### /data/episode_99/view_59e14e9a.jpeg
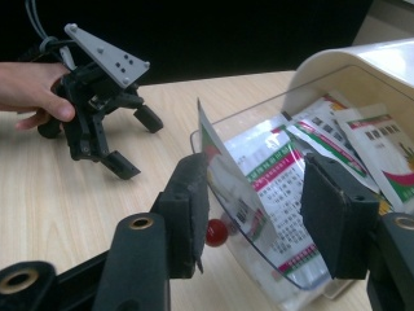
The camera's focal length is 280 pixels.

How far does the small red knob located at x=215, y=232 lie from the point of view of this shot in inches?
That's 7 inches.
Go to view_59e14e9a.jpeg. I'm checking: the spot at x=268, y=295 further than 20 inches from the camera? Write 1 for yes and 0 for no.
0
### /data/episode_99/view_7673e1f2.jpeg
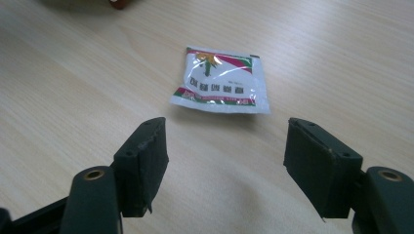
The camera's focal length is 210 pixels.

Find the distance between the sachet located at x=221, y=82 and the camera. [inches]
7 inches.
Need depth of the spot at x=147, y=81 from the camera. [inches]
Looks like 7 inches.
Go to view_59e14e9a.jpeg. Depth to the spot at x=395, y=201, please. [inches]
About 7 inches from the camera.
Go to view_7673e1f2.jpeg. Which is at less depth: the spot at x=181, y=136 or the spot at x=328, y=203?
The spot at x=328, y=203 sits closer.
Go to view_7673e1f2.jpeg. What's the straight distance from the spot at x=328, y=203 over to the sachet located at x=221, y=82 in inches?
About 5 inches apart.
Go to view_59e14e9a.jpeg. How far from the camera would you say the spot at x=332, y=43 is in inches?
I'd say 50 inches.
